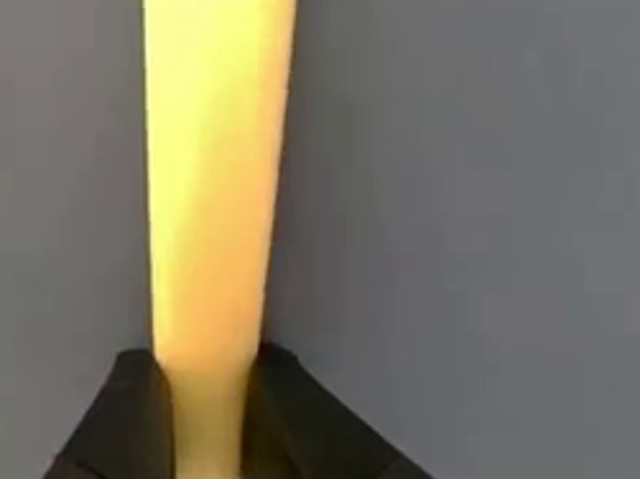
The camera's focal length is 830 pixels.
Report the depth value at the surface at (549,477).
Options: 0.064m | 0.120m | 0.034m | 0.018m
Answer: 0.120m
The thin utensil near (218,108) is how far from the camera?
Options: 0.184m | 0.343m | 0.098m | 0.053m
Answer: 0.098m
If I'm looking through this camera, how far away is the surface at (85,238)?
Options: 0.114m | 0.198m
Answer: 0.114m
The surface at (549,477) is how far from the thin utensil near (218,108)?
Options: 0.038m | 0.067m
Answer: 0.067m
Report the depth value at the surface at (138,258).
Options: 0.057m | 0.115m
Answer: 0.115m
Can you tell how far the surface at (503,429) is from the camera?
Options: 0.119m | 0.064m
Answer: 0.119m
